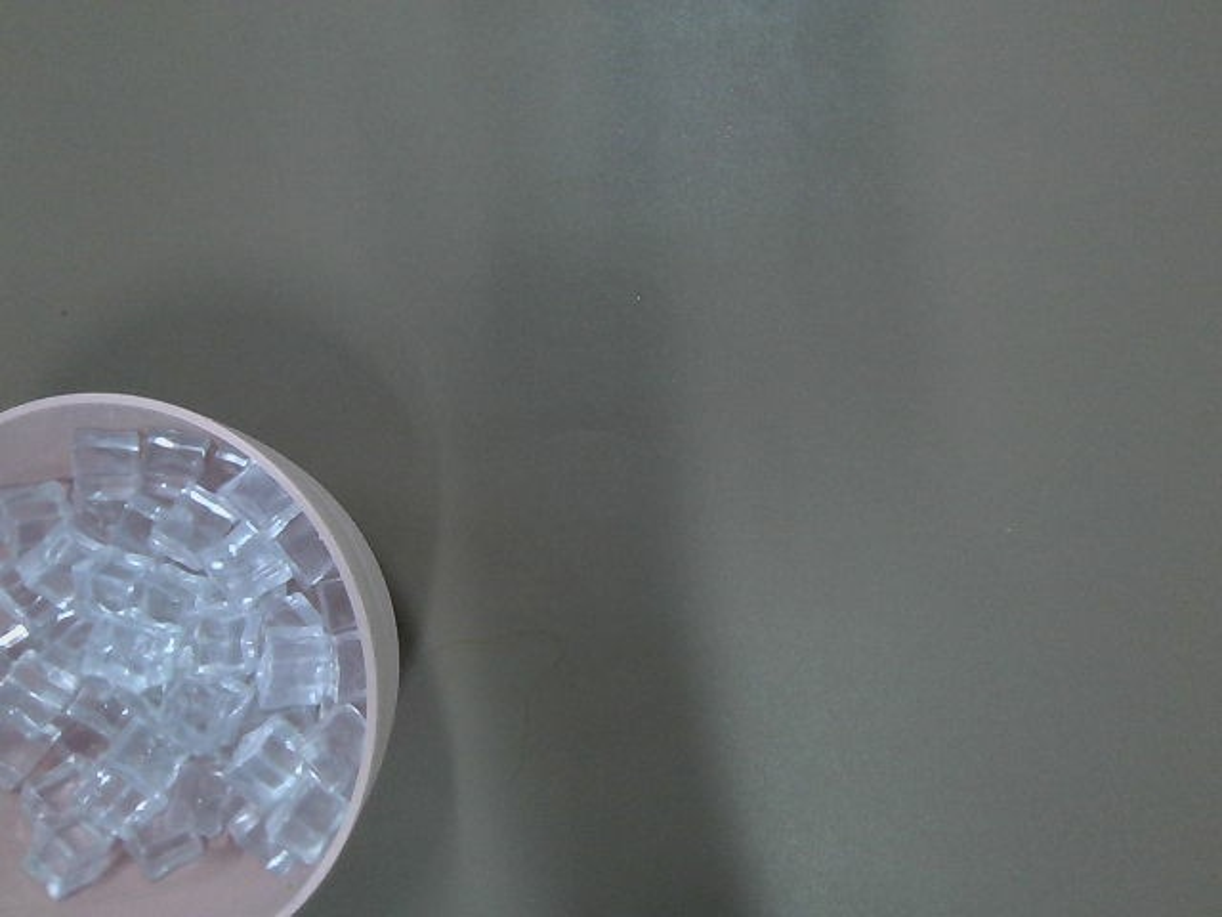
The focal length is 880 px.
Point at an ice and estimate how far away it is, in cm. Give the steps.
Position in the image: (69, 858)
Edges: (42, 828), (95, 880)
Size in pixels = sqrt((95 - 42)^2 + (880 - 828)^2) = 74 px
Actual size ≈ 2.9 cm
Depth = focal length * actual size / size in pixels = 880 * 2.9 / 74 = 34.5 cm
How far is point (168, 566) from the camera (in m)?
0.336
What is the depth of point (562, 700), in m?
0.377
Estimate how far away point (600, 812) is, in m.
0.376
